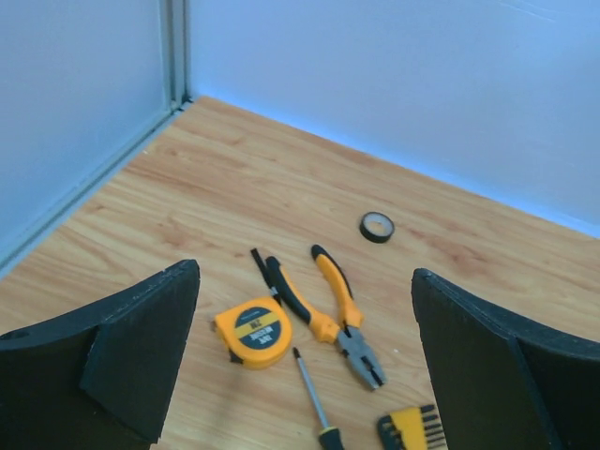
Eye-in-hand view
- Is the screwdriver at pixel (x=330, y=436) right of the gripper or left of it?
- Right, that's it.
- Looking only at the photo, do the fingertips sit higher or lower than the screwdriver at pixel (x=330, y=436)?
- The fingertips are higher in the photo.
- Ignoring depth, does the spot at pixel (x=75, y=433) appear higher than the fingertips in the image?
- No.
